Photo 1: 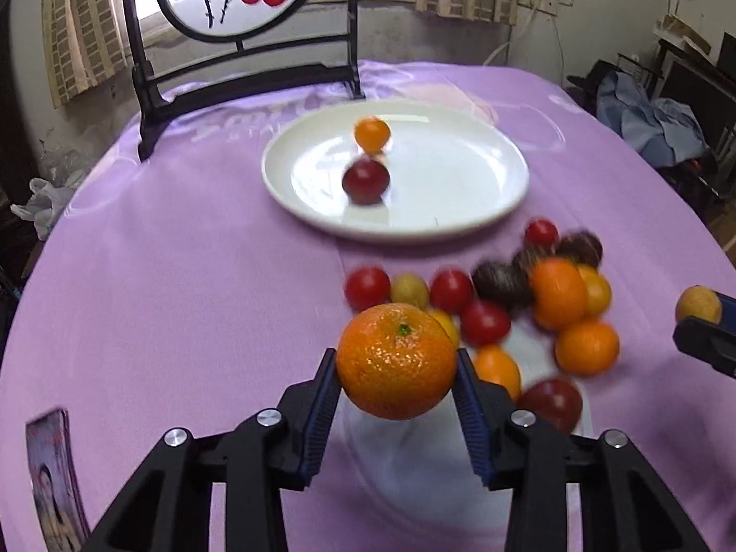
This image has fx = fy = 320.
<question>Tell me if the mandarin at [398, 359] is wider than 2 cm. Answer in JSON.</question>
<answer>{"answer": true}</answer>
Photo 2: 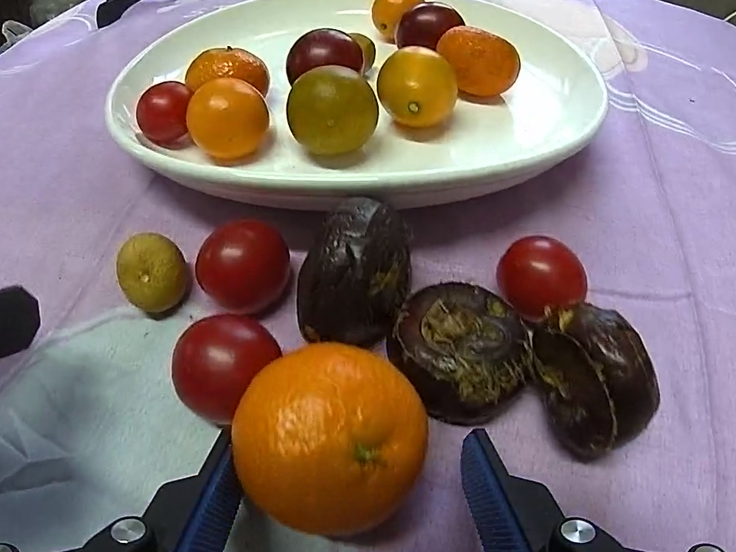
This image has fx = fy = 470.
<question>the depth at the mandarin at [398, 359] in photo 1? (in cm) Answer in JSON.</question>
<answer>{"answer_cm": 9.9}</answer>
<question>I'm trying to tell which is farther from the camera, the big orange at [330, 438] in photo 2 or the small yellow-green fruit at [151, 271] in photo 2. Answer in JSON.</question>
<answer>{"answer": "small yellow-green fruit"}</answer>
